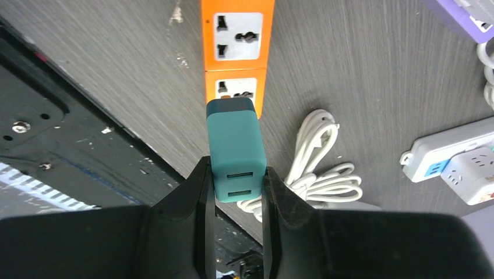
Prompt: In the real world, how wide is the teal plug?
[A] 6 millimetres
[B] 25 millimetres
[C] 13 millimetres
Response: [B] 25 millimetres

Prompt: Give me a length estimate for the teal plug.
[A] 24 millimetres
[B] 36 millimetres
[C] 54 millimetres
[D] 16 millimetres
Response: [C] 54 millimetres

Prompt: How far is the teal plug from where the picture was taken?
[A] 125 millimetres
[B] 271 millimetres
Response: [A] 125 millimetres

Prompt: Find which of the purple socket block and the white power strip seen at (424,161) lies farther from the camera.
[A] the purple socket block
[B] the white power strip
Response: [B] the white power strip

